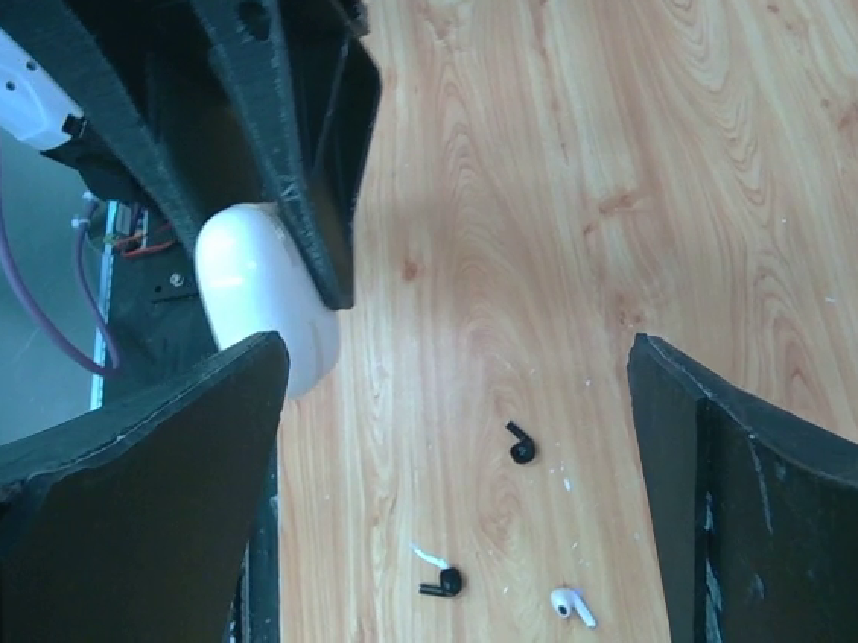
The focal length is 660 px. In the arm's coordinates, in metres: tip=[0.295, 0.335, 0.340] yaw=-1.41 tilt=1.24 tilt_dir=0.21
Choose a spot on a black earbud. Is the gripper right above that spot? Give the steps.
Black earbud: pixel (524, 449)
Where the gripper would land: (547, 465)
Offset right in the image ≈ -0.015 m
Offset up in the image ≈ 0.012 m
Image right, in the arm's axes = (cos(yaw), sin(yaw)) = (cos(-1.41), sin(-1.41)) = (0.160, -0.987)
Image up, in the arm's axes = (-sin(yaw), cos(yaw)) = (0.987, 0.160)
Move = offset right × image right + offset up × image up = -0.015 × (0.160, -0.987) + 0.012 × (0.987, 0.160) = (0.009, 0.017) m
Target = tip + move = (0.295, 0.335) + (0.009, 0.017) = (0.304, 0.352) m
Length of the move = √(0.009² + 0.017²) = 0.019 m
Lined up (within 0.02 m)? 0.019 < 0.02, so yes
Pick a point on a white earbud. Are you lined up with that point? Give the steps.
White earbud: pixel (565, 598)
Where the gripper would land: (547, 465)
Offset right in the image ≈ 0.008 m
Offset up in the image ≈ -0.082 m
Image right, in the arm's axes = (cos(yaw), sin(yaw)) = (cos(-1.41), sin(-1.41)) = (0.160, -0.987)
Image up, in the arm's axes = (-sin(yaw), cos(yaw)) = (0.987, 0.160)
Move = offset right × image right + offset up × image up = 0.008 × (0.160, -0.987) + (-0.082) × (0.987, 0.160) = (-0.080, -0.021) m
Target = tip + move = (0.295, 0.335) + (-0.080, -0.021) = (0.215, 0.314) m
Length of the move = √((-0.080)² + (-0.021)²) = 0.083 m
Lined up (within 0.02 m)? 0.083 ≥ 0.02, so no
